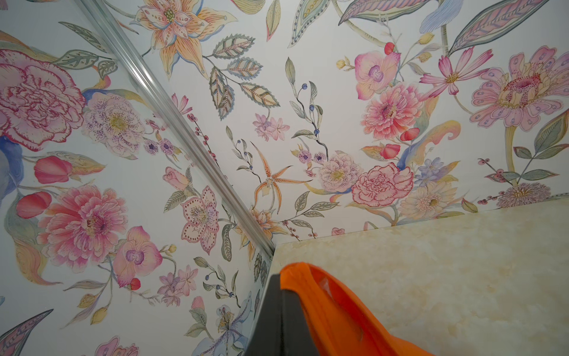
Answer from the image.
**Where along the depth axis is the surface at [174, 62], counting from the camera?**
Approximately 48.2 cm.

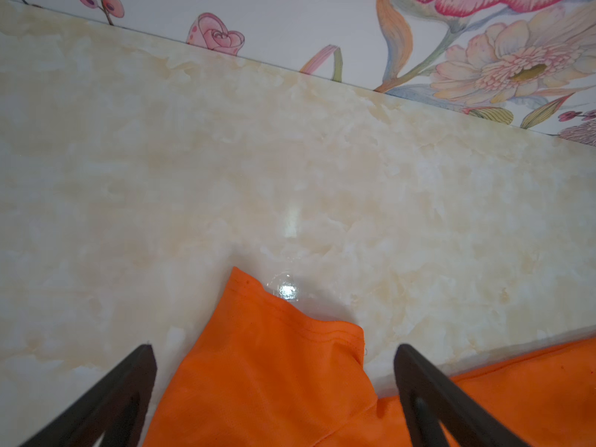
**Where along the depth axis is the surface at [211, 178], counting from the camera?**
Approximately 20.0 cm.

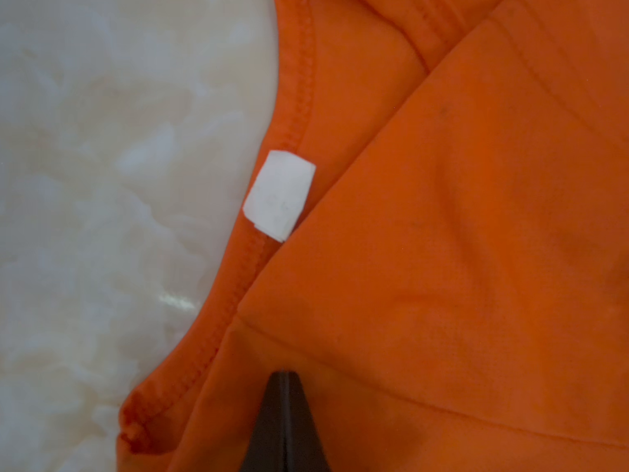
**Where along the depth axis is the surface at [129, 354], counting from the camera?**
Approximately 9.2 cm.

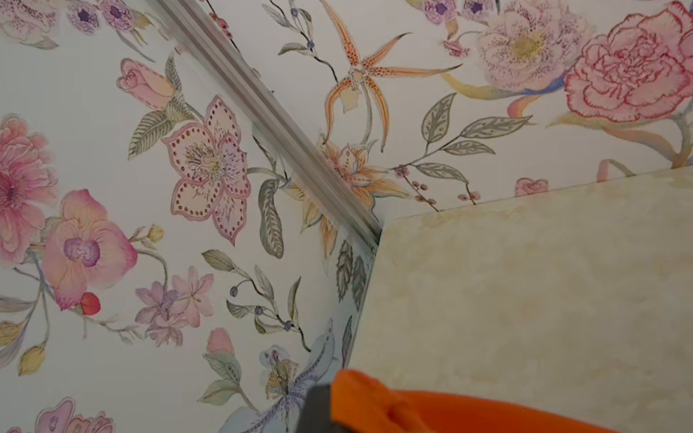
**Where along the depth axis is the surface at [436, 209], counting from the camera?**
Approximately 75.3 cm.

